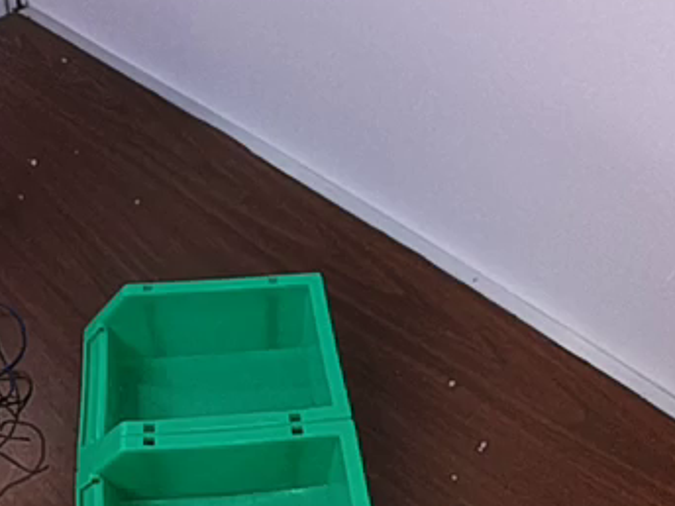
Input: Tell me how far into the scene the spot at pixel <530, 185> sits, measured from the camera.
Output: Along the camera's viewing axis, the spot at pixel <530, 185> is 530 millimetres out.
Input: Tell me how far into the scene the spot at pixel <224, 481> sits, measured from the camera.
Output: Along the camera's viewing axis, the spot at pixel <224, 481> is 412 millimetres out.
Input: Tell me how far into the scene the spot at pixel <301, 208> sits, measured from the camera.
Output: Along the camera's viewing axis, the spot at pixel <301, 208> is 641 millimetres out.
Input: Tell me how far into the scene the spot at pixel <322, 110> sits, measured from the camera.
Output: Along the camera's viewing axis, the spot at pixel <322, 110> is 639 millimetres out.
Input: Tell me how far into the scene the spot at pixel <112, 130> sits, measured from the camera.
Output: Along the camera's viewing axis, the spot at pixel <112, 130> is 697 millimetres out.
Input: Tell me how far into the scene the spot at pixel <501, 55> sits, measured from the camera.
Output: Along the camera's viewing axis, the spot at pixel <501, 55> is 483 millimetres out.
